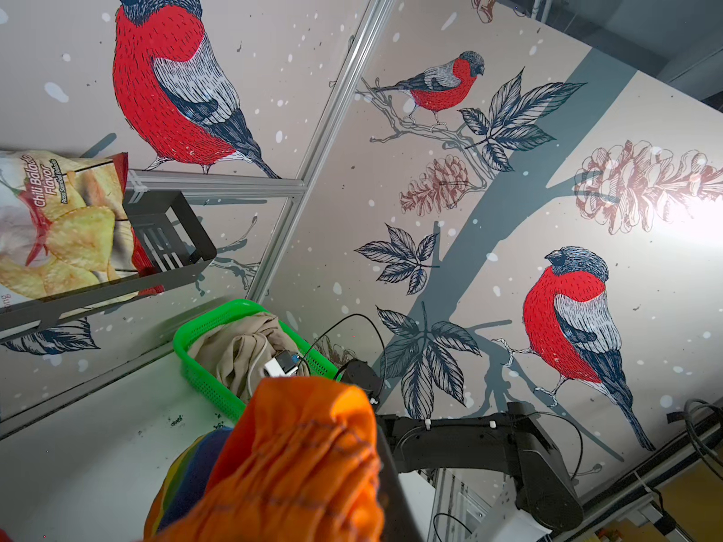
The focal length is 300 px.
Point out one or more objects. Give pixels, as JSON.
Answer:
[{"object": "orange waistband", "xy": [300, 460]}]

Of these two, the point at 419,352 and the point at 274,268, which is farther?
the point at 274,268

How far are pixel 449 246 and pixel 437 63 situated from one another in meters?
0.376

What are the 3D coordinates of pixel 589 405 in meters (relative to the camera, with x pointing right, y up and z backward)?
(0.515, -0.284, -0.702)

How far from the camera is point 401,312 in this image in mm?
819

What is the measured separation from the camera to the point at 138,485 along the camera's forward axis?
1.677 ft

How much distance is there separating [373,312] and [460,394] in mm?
302

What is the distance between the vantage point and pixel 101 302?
35.4 centimetres

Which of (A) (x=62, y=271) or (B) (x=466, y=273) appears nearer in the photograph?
(A) (x=62, y=271)

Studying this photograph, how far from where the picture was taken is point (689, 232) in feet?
1.861

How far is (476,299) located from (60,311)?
0.725 m

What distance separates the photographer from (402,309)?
816 mm

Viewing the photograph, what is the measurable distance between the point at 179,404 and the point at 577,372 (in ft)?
2.852

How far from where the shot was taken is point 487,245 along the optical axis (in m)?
0.700

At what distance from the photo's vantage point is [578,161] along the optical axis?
0.600 m

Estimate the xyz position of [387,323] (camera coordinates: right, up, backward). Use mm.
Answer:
(70, -133, -843)

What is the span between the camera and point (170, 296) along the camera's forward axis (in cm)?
69.5

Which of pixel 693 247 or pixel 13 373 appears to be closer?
pixel 13 373
